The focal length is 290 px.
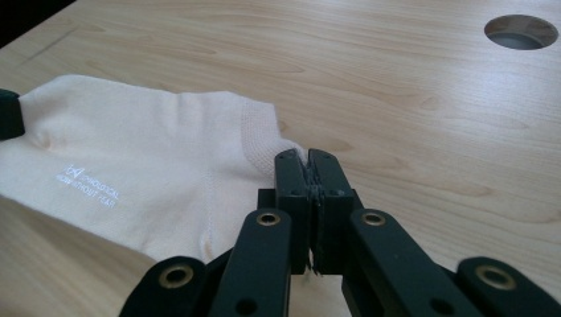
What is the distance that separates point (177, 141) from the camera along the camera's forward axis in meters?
0.132

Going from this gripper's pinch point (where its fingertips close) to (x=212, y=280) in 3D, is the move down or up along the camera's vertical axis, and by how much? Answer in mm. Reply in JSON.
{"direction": "down", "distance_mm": 18}

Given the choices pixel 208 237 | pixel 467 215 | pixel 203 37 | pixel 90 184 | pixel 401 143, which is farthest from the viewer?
pixel 203 37

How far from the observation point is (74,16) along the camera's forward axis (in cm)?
39.7

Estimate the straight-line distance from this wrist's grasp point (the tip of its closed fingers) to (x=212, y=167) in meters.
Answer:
0.038

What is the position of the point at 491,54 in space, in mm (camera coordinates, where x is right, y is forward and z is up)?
(166, 224, 81)

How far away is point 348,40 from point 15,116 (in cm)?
25.0

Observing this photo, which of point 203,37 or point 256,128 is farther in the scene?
point 203,37

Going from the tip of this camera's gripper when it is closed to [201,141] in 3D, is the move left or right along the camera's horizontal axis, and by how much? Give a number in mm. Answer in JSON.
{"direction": "left", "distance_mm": 43}

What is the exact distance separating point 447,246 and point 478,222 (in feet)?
0.074

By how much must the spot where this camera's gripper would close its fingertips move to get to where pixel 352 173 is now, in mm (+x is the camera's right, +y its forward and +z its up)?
(37, 71, -3)

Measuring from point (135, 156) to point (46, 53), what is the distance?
32.7cm

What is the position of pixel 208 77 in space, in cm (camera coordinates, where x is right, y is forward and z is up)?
(-6.6, 26.6, 7.5)

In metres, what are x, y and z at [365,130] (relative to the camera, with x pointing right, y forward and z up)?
(0.060, 0.201, 0.020)

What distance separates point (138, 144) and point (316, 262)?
0.345ft

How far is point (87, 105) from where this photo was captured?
0.522 ft

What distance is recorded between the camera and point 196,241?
0.352 ft

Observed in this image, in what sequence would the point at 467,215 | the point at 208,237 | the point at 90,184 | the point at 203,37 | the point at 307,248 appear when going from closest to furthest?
1. the point at 307,248
2. the point at 208,237
3. the point at 90,184
4. the point at 467,215
5. the point at 203,37

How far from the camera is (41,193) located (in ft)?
0.426

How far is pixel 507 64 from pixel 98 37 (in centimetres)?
42.1

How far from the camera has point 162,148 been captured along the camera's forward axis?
0.134 meters

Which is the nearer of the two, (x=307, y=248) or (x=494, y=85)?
(x=307, y=248)

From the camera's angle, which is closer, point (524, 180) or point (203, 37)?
point (524, 180)

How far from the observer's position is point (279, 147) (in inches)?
4.40

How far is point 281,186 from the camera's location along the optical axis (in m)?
0.081

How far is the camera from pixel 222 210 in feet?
0.361

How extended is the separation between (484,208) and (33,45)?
0.504 m
